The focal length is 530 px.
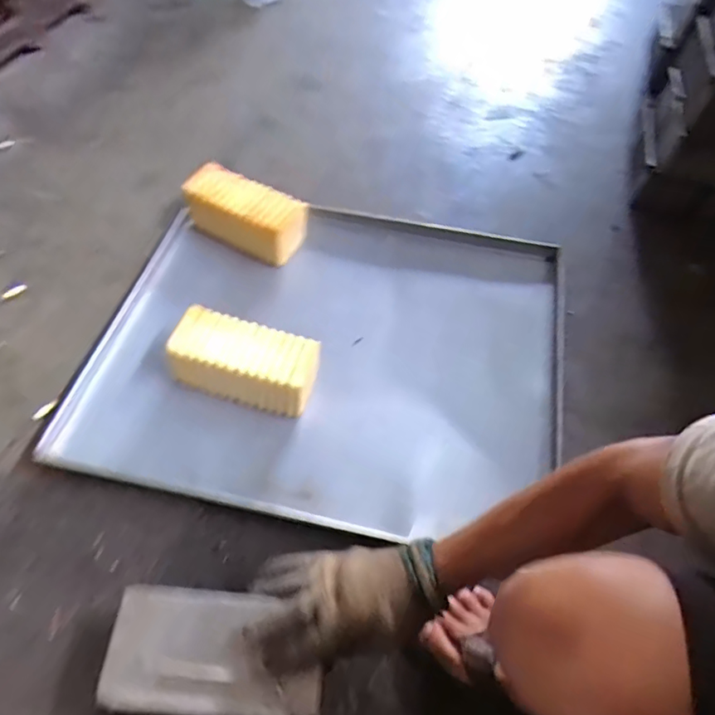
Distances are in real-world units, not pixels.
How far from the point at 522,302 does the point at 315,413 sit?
1.303 ft

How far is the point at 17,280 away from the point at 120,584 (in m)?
0.51

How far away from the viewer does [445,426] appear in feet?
2.46

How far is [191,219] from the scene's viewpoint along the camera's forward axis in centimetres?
90.1

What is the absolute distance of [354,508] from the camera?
2.234 feet

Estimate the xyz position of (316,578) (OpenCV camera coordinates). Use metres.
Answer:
(-0.040, 0.214, 0.516)

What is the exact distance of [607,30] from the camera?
4.360 ft

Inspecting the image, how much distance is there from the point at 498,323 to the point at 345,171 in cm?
56.3

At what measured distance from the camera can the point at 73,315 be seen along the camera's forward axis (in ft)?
2.67

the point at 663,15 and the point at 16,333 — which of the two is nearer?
the point at 16,333

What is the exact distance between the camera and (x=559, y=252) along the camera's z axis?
928mm

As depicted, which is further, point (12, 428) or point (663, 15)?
point (663, 15)

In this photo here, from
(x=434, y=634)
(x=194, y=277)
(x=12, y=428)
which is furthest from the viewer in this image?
(x=194, y=277)

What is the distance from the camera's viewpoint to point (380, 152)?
3.715 feet

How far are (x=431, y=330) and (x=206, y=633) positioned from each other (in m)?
0.52

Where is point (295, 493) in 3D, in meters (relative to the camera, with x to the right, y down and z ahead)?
(-0.079, 0.174, 0.681)

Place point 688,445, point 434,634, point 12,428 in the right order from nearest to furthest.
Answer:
point 688,445 → point 434,634 → point 12,428

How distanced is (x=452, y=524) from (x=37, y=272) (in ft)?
2.42

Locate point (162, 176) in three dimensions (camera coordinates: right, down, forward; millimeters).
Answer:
(-339, -314, 922)

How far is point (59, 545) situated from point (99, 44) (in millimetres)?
1216

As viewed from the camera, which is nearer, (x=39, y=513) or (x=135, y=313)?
(x=39, y=513)

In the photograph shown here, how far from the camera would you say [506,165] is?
109.9 cm

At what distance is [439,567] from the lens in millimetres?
486
